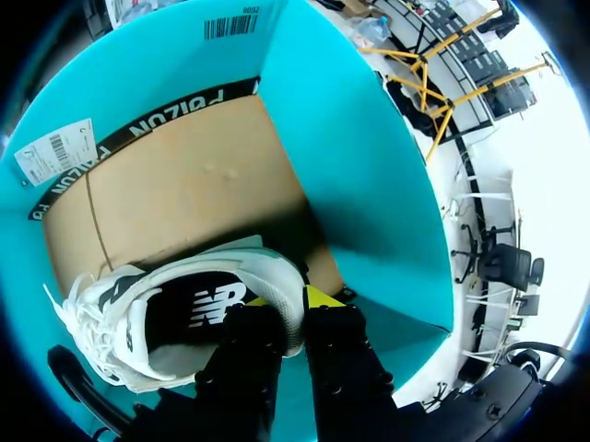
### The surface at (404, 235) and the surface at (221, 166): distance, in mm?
183 millimetres

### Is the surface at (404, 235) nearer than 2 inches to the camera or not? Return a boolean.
false

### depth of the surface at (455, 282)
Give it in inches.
60.3 inches

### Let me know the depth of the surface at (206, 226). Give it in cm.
18.6 centimetres

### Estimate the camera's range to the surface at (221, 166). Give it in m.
0.194 metres

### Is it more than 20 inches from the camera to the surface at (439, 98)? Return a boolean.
true

